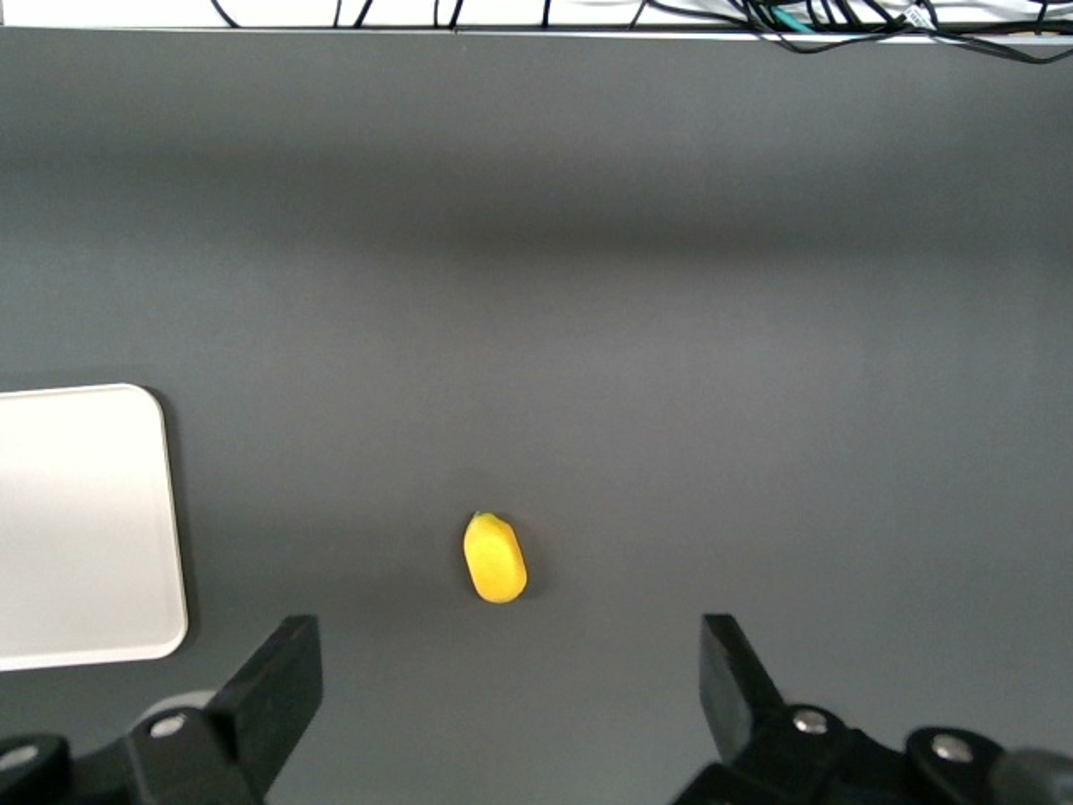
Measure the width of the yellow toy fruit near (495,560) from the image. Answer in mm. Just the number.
47
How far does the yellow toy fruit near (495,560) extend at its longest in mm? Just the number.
81
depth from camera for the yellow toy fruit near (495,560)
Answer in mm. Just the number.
574
